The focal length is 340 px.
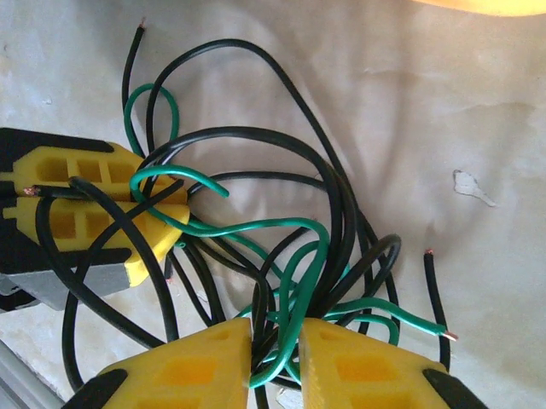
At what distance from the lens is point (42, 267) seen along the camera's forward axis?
0.100 meters

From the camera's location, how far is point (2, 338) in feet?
0.783

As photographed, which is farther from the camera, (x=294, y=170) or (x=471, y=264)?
(x=294, y=170)

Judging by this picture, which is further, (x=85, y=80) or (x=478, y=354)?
(x=85, y=80)

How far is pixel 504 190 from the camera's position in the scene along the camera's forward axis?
111mm

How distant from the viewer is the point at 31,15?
20.5 cm

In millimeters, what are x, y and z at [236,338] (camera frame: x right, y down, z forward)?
(-8, 30, 76)

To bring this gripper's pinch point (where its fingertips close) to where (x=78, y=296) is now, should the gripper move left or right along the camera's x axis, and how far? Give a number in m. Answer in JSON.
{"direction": "left", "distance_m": 0.054}

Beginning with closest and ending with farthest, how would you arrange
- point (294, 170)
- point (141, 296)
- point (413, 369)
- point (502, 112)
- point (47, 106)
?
point (413, 369) → point (502, 112) → point (294, 170) → point (141, 296) → point (47, 106)

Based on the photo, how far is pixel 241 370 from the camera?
68 mm

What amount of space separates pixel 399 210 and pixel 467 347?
0.177 ft

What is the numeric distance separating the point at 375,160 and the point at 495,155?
3.9 centimetres

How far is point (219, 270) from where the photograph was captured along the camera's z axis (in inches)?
6.27

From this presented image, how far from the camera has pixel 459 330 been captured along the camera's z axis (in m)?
0.119

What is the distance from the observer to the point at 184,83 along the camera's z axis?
0.162 meters

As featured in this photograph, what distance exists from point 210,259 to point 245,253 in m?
0.020

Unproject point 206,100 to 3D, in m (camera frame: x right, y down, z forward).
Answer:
(-0.031, -0.051, 0.157)

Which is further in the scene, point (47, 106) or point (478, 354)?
point (47, 106)

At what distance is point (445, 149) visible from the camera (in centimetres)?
11.8

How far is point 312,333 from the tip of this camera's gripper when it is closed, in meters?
0.017

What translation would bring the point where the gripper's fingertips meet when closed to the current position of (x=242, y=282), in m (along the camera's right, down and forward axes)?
(-0.015, -0.001, 0.061)

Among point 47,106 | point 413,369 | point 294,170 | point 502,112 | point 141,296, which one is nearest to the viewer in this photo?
point 413,369

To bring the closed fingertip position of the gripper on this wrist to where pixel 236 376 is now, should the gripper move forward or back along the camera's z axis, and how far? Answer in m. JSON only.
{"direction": "back", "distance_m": 0.030}

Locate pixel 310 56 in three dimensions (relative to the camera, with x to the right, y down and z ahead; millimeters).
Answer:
(15, -62, 136)

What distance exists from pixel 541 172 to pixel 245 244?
111mm

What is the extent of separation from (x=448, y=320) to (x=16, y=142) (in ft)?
0.538

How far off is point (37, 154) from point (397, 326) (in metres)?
0.142
